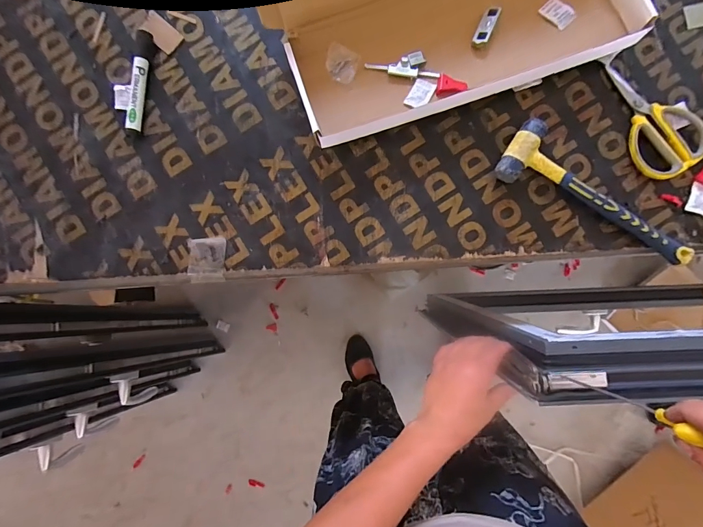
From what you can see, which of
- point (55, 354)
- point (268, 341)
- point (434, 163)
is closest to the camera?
point (434, 163)

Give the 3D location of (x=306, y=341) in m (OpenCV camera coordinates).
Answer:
(-0.157, 0.273, 1.274)

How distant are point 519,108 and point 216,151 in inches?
15.41

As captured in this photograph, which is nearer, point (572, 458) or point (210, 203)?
point (210, 203)

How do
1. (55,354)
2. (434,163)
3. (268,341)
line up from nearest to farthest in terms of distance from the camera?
(434,163), (55,354), (268,341)

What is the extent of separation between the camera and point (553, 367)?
399 millimetres

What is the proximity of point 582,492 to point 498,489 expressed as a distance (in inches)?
45.20

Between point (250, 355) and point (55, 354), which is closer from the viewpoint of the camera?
point (55, 354)

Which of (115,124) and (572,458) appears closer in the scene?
(115,124)

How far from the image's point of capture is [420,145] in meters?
0.452

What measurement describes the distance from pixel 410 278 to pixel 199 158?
2.461 ft

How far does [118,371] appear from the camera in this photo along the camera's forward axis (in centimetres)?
83.3

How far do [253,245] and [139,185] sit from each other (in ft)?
0.543

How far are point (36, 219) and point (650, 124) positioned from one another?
2.566ft

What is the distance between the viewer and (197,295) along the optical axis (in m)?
1.275

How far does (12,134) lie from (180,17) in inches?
10.30

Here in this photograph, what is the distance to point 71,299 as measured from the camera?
968 mm

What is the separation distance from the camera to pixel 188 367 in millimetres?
1188

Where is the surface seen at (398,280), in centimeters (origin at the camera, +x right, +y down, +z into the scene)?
(14.1, 5.2, 108.3)

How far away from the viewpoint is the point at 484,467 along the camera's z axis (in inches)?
19.22

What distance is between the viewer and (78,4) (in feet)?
1.551

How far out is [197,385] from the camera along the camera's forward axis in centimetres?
126.7

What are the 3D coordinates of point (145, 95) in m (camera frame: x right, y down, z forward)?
(-0.261, -0.214, 0.459)
